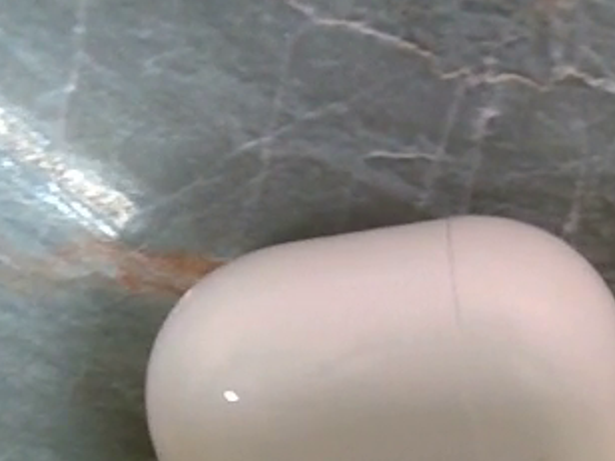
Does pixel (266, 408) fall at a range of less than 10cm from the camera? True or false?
true
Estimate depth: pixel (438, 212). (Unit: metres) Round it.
approximately 0.08m
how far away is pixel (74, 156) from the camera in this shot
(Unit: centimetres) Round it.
approximately 8cm
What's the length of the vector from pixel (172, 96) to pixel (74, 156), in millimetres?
approximately 12mm
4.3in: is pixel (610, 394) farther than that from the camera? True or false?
false
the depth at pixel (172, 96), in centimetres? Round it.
approximately 8cm
